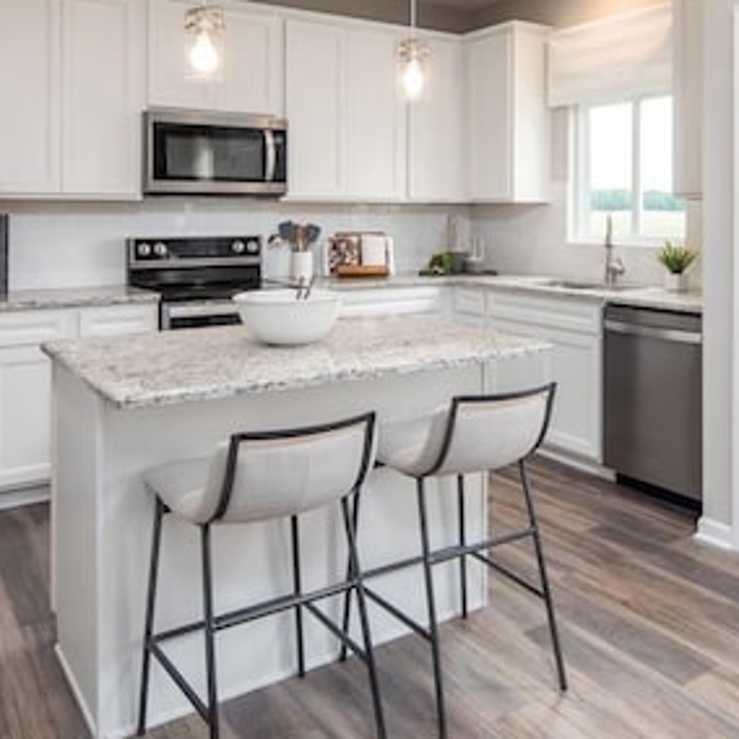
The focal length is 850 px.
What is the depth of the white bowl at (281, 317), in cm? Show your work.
Edge pixels: (236, 308), (340, 308)
True span ≈ 29.7 cm
Apparent span = 340 − 236 = 104 px
Distance = focal length × true span ÷ apparent span = 850 × 29.7 ÷ 104 = 242.7 cm
